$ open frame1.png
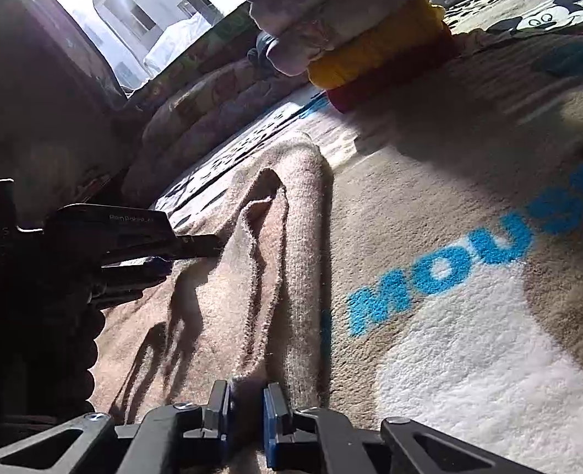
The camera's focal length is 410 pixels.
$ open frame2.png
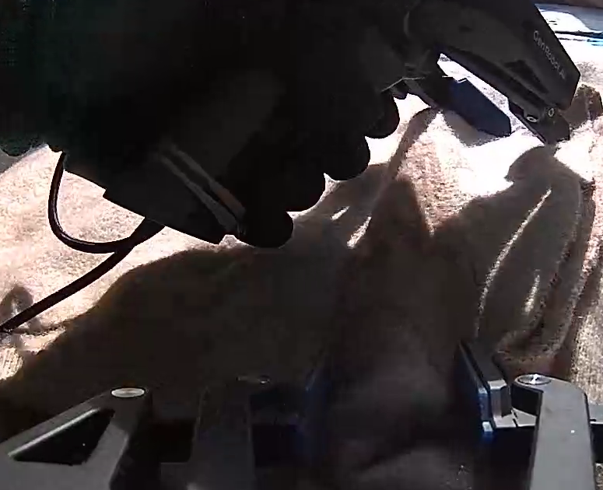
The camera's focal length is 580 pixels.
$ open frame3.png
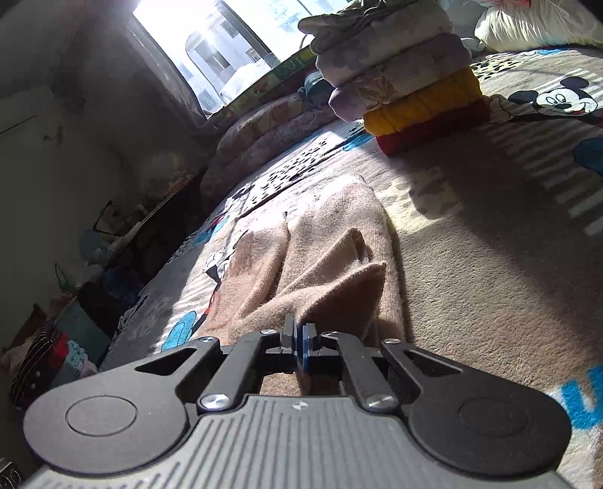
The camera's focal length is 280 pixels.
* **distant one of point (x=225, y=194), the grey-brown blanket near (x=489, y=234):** point (x=225, y=194)
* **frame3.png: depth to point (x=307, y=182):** 0.6 m
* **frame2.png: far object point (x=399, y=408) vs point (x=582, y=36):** point (x=582, y=36)
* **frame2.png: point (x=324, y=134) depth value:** 0.2 m
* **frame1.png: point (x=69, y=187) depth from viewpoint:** 2.1 m
